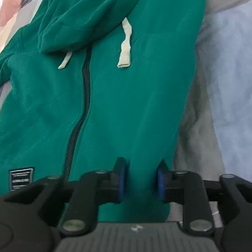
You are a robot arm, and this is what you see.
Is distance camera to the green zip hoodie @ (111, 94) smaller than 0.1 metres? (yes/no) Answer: no
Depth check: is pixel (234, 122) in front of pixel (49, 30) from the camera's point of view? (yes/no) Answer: yes
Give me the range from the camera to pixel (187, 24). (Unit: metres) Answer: That's 0.232 metres.
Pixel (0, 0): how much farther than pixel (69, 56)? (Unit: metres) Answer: 0.705 metres.
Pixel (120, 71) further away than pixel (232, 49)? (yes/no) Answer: yes
